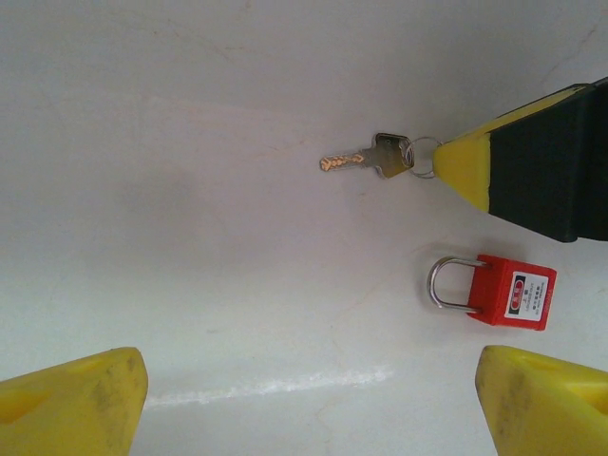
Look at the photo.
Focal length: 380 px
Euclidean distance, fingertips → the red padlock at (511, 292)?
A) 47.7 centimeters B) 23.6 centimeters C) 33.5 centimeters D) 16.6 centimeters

D) 16.6 centimeters

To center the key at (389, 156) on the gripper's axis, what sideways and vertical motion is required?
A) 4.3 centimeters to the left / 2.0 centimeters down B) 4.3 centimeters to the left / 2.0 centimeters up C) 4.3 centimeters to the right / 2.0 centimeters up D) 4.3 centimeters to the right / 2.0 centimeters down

C) 4.3 centimeters to the right / 2.0 centimeters up

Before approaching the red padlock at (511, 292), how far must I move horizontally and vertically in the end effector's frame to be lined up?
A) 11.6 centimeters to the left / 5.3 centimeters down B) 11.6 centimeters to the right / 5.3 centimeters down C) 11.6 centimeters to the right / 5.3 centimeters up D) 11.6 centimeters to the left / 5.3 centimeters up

B) 11.6 centimeters to the right / 5.3 centimeters down

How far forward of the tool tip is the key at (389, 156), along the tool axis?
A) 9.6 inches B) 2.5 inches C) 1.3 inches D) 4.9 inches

D) 4.9 inches

